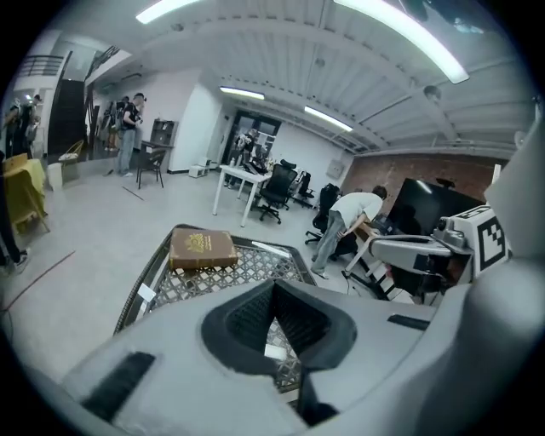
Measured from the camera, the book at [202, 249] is 0.38 meters away.
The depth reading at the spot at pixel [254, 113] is 4.17 meters.
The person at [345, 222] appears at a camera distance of 1.42 meters.
